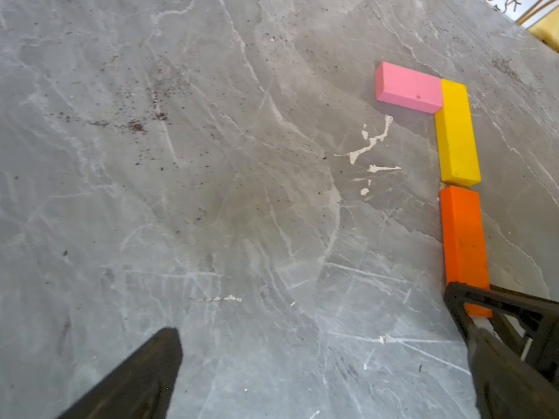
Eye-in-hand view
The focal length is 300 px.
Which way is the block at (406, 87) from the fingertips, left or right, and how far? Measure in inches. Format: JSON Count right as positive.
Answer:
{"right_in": 2.9}
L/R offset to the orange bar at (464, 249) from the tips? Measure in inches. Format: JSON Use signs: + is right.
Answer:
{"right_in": 4.3}
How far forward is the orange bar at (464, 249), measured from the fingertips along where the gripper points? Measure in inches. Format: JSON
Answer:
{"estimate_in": 4.5}
